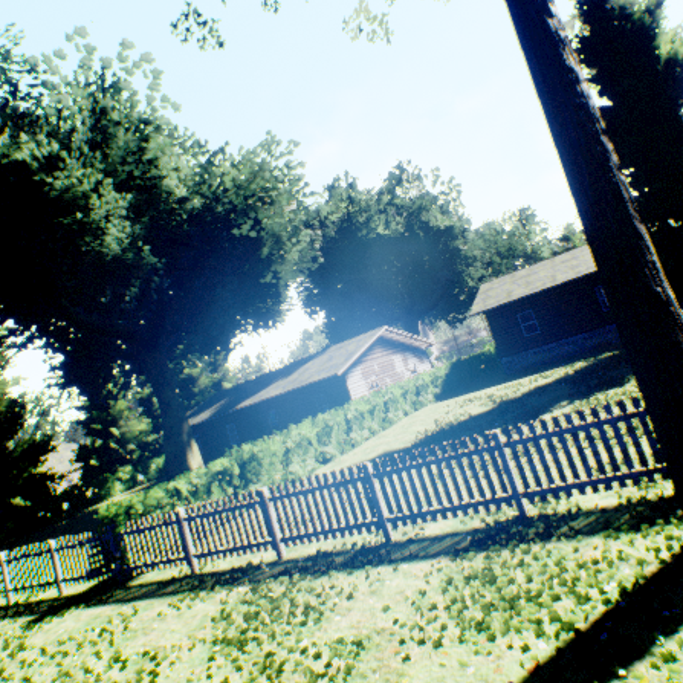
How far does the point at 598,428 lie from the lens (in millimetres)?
7188

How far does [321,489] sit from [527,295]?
24.2 meters

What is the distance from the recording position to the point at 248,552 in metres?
10.9

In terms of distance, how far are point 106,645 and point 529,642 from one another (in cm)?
742

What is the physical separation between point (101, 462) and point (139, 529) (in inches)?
1516

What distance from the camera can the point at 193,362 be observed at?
40990 millimetres

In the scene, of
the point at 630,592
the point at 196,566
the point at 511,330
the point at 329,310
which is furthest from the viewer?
the point at 329,310

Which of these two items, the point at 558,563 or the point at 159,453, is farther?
the point at 159,453

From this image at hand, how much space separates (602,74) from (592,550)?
2775 centimetres

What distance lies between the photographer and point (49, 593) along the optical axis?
1481 centimetres

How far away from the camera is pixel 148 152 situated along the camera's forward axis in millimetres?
26699

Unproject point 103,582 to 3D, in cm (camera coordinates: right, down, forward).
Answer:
(-605, 610, 1379)

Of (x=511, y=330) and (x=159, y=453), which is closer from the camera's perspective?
(x=511, y=330)

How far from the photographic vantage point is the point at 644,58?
71.7 ft

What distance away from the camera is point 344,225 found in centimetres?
4580

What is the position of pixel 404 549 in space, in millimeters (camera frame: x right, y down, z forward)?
(1054, 3337, 8291)

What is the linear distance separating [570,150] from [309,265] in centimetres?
2327

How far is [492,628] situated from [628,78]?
26.7m

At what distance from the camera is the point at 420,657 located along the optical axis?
530 centimetres

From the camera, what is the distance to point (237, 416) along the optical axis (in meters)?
38.7

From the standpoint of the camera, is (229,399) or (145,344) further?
(229,399)

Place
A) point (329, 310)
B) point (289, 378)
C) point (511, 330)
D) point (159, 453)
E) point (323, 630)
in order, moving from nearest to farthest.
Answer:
point (323, 630), point (511, 330), point (289, 378), point (159, 453), point (329, 310)

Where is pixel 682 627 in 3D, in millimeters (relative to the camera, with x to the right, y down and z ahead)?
(2942, 2437, 4255)
